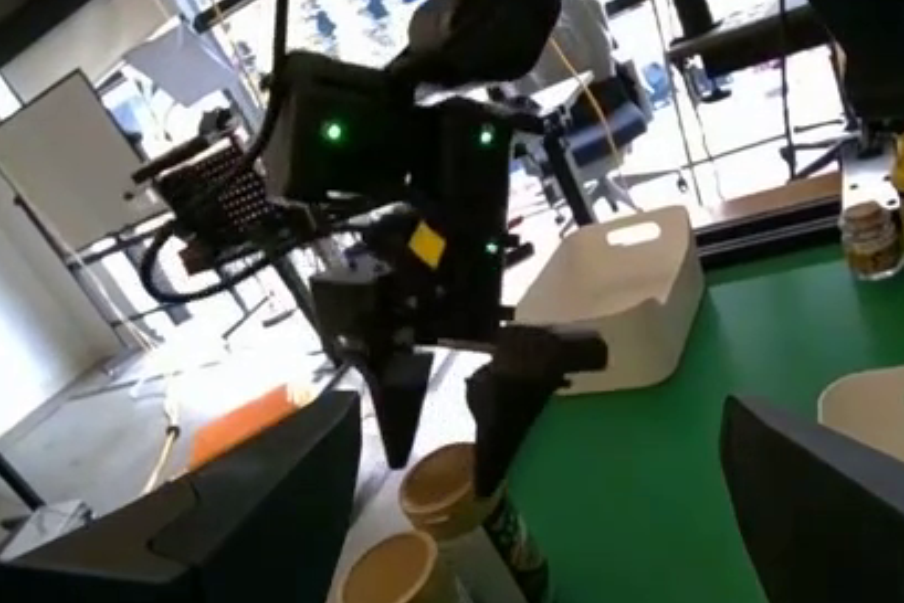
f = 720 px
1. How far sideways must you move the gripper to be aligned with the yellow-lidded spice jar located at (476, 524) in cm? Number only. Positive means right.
-1.3
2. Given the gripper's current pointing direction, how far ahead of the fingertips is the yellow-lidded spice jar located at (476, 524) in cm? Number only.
24.5
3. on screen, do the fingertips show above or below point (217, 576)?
above
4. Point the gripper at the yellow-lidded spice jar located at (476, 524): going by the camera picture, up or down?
down
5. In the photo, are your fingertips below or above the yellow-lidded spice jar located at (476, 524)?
above
